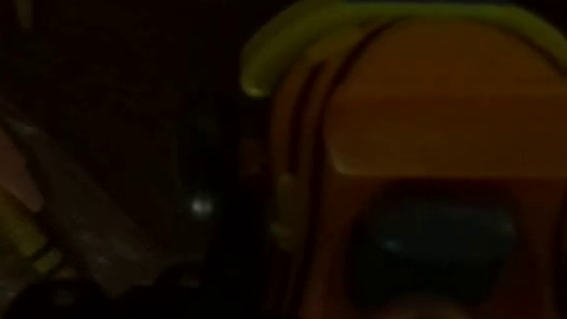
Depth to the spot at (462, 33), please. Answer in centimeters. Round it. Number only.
14
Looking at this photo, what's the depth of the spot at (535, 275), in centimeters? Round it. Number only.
15
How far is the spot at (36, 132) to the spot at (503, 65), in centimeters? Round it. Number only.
13
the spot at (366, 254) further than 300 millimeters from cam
nope
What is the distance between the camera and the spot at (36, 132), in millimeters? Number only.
203
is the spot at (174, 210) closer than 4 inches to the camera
nope
